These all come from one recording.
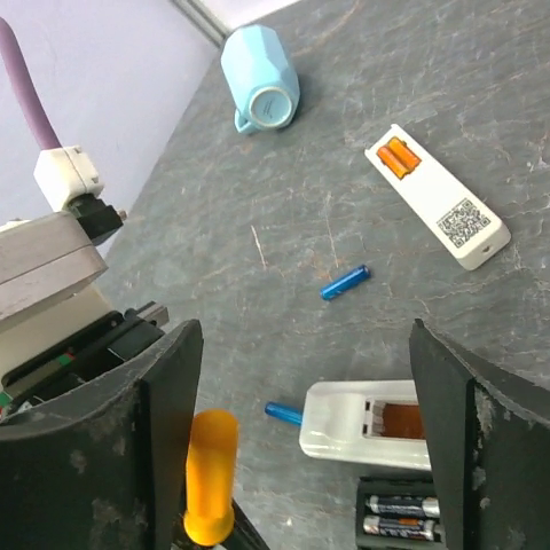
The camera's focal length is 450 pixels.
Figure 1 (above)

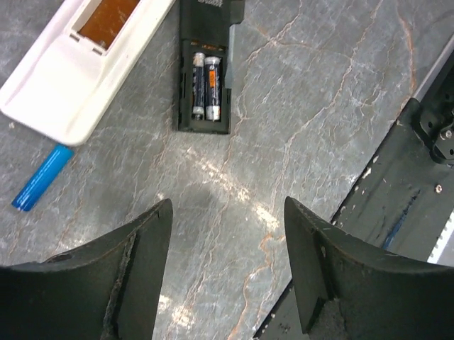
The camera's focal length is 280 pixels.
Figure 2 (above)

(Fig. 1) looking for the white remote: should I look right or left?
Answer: right
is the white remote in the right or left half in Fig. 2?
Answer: left
